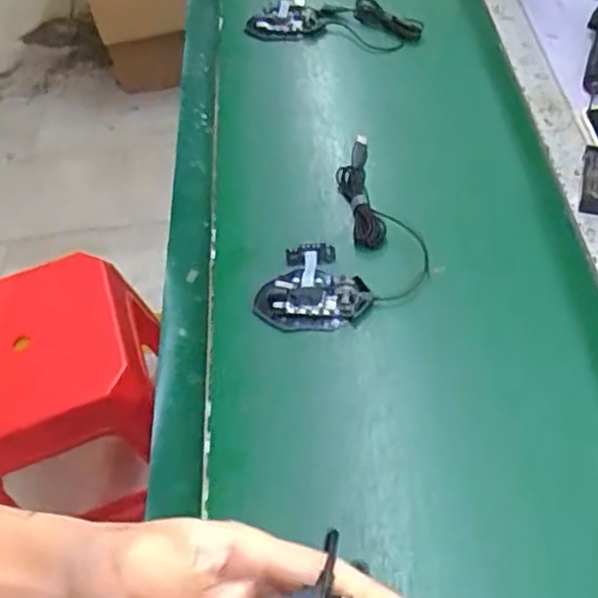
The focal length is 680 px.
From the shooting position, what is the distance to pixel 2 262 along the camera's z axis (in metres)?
1.729

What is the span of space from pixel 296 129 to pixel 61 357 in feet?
1.535

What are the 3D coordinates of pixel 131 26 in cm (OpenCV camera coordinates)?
(-42.5, -69.6, 173.4)

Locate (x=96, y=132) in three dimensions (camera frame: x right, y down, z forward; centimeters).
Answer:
(-55.4, -46.2, 190.0)

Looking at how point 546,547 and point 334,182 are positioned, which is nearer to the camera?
point 546,547

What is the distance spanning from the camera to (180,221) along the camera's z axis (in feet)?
2.588

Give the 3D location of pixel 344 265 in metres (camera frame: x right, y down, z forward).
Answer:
(0.049, -0.037, 0.716)

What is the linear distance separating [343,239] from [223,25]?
476 mm

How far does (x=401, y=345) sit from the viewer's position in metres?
0.674

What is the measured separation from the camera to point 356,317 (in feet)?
2.217

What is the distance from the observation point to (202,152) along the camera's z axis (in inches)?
33.05

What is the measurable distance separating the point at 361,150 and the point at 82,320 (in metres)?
0.494

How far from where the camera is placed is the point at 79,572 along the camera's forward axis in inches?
11.60

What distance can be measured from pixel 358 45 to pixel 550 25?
0.877 ft

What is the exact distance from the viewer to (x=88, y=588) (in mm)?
290

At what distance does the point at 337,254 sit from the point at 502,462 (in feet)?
0.876

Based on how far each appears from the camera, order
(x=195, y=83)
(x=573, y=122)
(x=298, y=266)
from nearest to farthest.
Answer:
(x=298, y=266), (x=573, y=122), (x=195, y=83)

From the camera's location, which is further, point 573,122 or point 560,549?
point 573,122

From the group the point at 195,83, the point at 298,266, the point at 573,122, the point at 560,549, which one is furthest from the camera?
the point at 195,83

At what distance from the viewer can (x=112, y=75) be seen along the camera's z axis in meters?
2.008

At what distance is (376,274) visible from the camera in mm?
707

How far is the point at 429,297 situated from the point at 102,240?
3.972 ft

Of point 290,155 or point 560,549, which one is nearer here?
point 560,549
